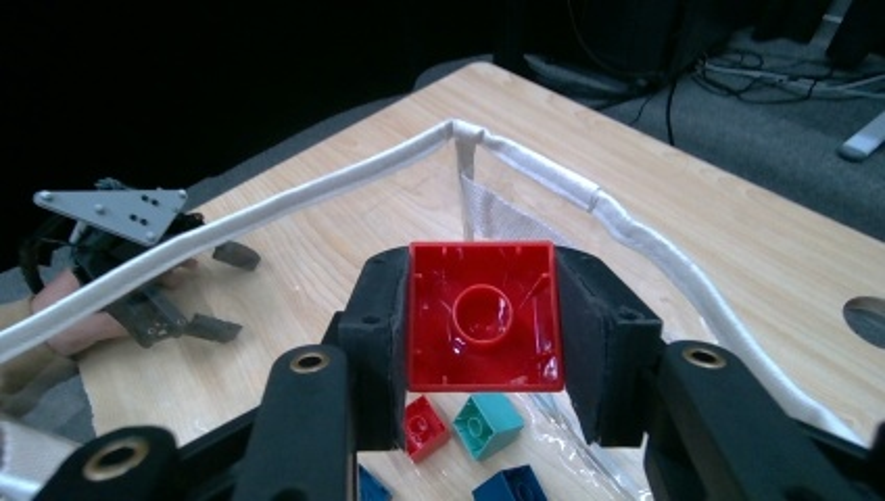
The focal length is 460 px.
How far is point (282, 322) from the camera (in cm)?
40.4
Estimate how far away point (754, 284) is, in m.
0.38
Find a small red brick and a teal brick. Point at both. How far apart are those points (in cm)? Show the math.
Small red brick: at (424, 428), depth: about 30.8 cm
Teal brick: at (487, 424), depth: about 30.3 cm
Gap in the image plane: about 4.2 cm
Depth gap = 30.8 - 30.3 = 0.5 cm
Distance = sqrt(gap in the image plane^2 + depth gap^2) = sqrt(4.2^2 + 0.5^2) = 4.2 cm
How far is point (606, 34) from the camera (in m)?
1.56
